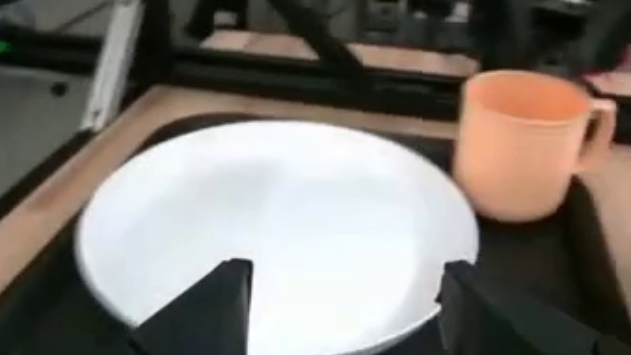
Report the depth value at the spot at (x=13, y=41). 0.697 meters
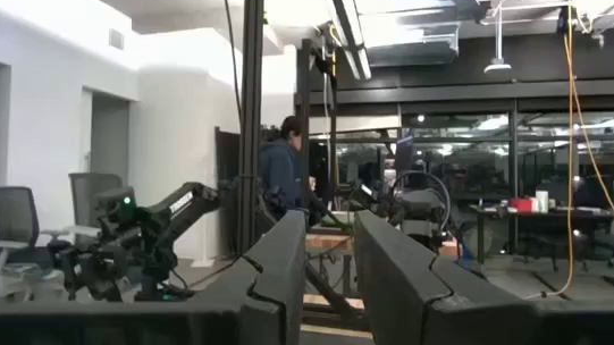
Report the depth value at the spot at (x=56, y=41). 3.480 meters
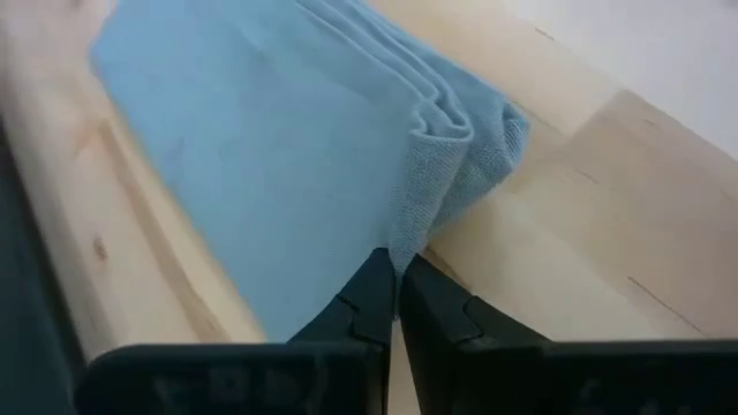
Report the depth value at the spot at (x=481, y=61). 0.126 meters
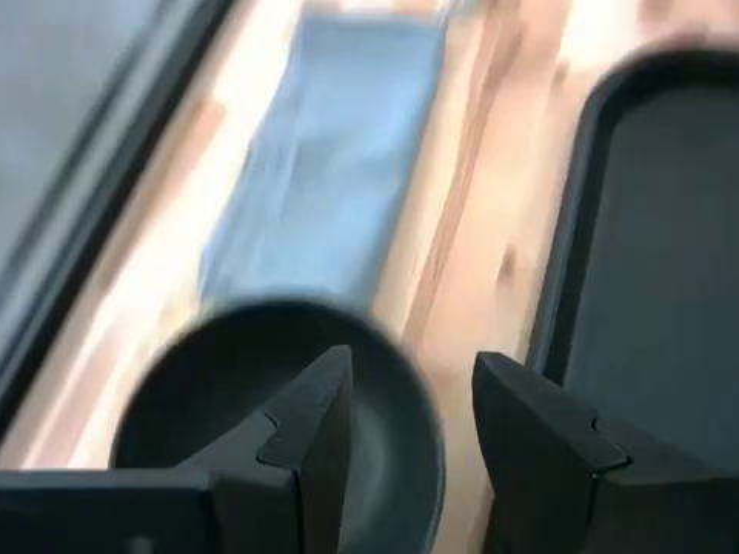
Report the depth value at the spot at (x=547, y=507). 0.070 meters
